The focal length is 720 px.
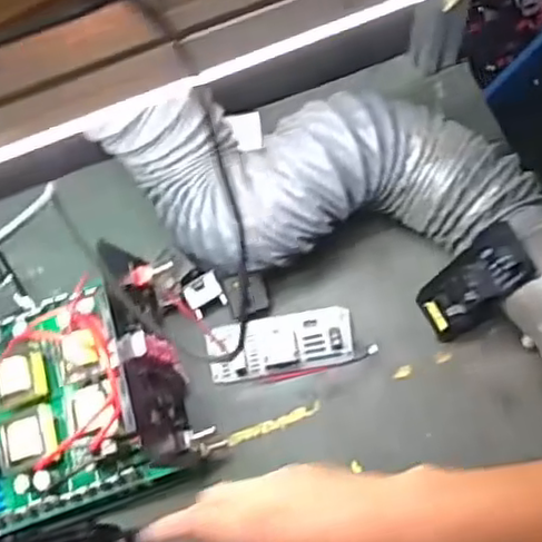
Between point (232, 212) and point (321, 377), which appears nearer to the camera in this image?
point (232, 212)

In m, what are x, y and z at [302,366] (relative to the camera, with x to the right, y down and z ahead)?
(0.031, 0.093, 0.708)

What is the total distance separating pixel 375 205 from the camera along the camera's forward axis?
0.691 meters

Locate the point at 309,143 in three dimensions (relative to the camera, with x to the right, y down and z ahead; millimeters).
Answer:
(34, -112, 615)

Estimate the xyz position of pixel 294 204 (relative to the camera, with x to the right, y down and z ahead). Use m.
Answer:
(0.021, -0.059, 0.617)

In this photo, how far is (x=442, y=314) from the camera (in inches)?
26.41

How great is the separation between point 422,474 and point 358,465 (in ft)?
0.899

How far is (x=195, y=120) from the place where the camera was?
2.242 ft

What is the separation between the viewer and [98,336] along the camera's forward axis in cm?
60.6

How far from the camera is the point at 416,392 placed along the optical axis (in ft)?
2.289

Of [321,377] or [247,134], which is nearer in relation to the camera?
[321,377]

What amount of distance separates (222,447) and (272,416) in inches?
2.29

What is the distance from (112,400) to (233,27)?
329 mm

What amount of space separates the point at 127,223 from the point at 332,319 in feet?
0.799

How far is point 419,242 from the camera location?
71.8 cm

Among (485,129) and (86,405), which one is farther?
(485,129)

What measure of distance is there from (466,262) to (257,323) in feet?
0.692

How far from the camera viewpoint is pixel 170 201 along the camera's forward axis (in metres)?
0.690

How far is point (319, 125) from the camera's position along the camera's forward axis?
2.026 feet

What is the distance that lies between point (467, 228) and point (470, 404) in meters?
0.169

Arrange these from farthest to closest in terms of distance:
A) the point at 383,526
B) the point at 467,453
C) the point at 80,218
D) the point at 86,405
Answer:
the point at 80,218 → the point at 467,453 → the point at 86,405 → the point at 383,526

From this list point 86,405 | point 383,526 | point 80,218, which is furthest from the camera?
point 80,218

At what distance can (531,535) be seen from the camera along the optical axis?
38.7cm
